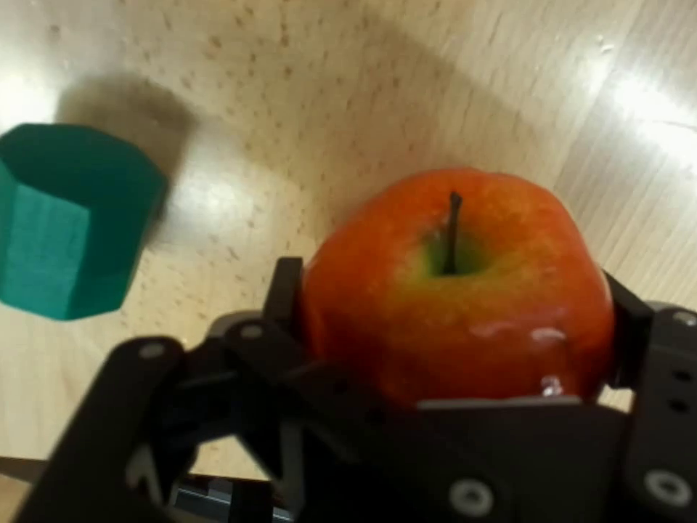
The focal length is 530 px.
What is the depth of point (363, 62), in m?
0.160
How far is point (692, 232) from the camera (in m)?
0.194
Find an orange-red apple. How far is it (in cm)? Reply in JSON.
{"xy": [459, 313], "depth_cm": 11.3}
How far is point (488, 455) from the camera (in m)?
0.081
